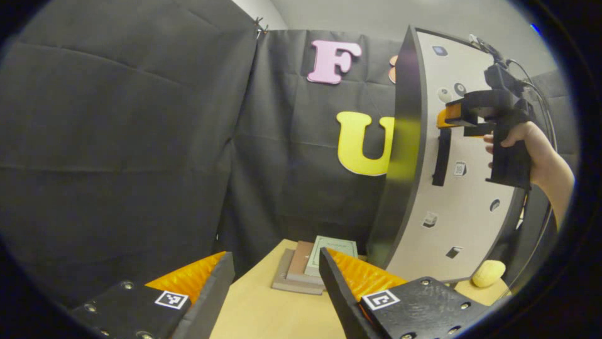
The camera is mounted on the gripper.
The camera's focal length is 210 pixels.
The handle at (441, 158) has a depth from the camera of 380 millimetres.
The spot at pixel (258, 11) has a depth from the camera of 1421 millimetres.
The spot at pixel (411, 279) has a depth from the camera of 450 millimetres.
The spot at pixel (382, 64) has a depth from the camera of 928 millimetres.
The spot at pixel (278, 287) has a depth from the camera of 572 millimetres.
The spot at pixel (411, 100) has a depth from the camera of 504 millimetres.
